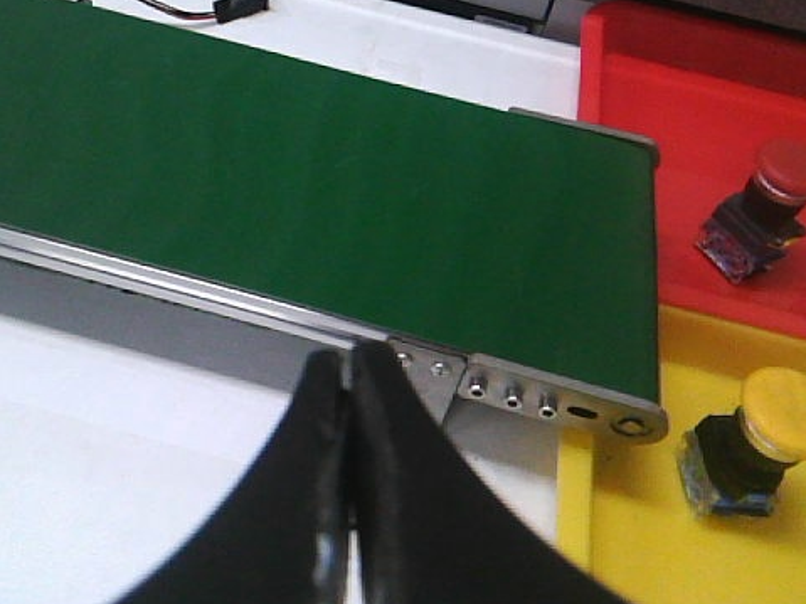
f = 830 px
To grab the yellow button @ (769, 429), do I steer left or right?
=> right
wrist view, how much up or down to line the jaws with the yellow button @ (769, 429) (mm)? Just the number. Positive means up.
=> -127
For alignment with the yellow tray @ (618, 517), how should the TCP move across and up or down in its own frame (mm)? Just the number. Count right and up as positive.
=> (115, -191)
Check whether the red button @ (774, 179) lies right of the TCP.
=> Yes
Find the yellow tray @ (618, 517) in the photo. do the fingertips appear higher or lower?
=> Higher
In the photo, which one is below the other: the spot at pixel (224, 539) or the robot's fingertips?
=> The spot at pixel (224, 539)
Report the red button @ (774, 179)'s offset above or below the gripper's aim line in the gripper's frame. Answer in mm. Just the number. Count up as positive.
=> -69
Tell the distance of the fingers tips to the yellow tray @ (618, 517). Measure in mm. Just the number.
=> 294
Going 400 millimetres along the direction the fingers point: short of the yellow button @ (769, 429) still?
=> No
